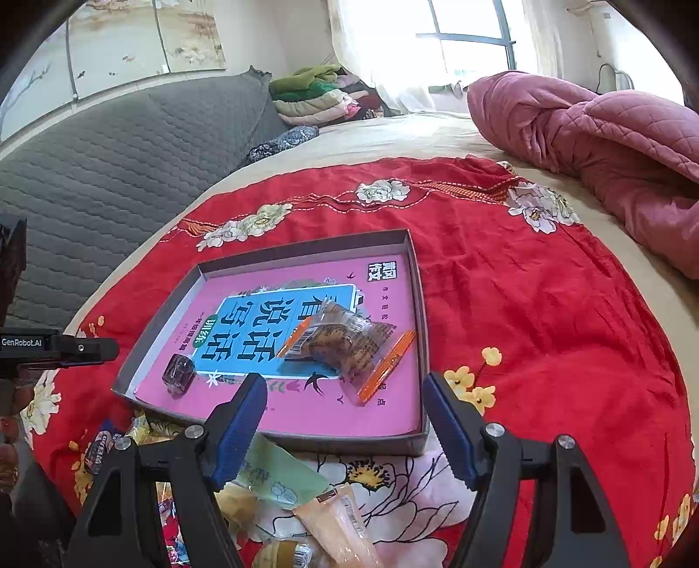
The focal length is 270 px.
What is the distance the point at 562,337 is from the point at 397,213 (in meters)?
0.273

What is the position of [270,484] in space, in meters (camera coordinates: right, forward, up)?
(-0.048, 0.137, -0.113)

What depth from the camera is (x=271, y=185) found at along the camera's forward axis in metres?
0.593

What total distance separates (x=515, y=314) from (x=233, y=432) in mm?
223

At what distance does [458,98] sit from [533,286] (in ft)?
9.031

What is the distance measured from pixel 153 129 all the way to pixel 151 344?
93.0cm

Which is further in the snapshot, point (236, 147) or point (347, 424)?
point (236, 147)

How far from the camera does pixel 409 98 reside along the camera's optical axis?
6.022 feet

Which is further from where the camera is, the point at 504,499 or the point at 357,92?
the point at 357,92

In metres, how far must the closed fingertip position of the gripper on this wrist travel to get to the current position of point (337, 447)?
0.049

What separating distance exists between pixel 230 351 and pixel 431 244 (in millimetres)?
247

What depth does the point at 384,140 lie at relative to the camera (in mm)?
790

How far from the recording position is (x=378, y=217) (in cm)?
36.8

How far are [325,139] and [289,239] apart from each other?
94.9 centimetres

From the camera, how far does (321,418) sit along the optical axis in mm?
176

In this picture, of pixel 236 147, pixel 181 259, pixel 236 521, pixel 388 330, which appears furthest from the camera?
pixel 236 147

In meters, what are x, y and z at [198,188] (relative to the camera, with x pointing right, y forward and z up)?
(-0.589, 0.874, 0.467)

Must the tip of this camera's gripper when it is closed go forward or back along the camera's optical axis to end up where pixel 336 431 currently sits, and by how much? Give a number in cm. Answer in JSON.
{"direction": "forward", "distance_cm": 3.7}

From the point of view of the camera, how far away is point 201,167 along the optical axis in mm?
887

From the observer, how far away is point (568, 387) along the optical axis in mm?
140

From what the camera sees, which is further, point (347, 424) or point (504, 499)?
point (347, 424)

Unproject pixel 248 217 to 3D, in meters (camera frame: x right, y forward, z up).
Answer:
(-0.195, 0.492, 0.176)

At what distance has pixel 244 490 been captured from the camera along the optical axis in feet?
0.425

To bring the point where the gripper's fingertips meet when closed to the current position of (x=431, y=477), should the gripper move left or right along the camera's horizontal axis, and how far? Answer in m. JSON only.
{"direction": "right", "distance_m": 0.049}

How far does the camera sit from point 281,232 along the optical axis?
39.9 cm

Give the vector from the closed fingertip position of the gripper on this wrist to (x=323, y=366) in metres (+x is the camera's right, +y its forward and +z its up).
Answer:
(-0.020, 0.081, -0.012)

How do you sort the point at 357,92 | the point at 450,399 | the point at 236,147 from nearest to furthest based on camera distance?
the point at 450,399
the point at 236,147
the point at 357,92
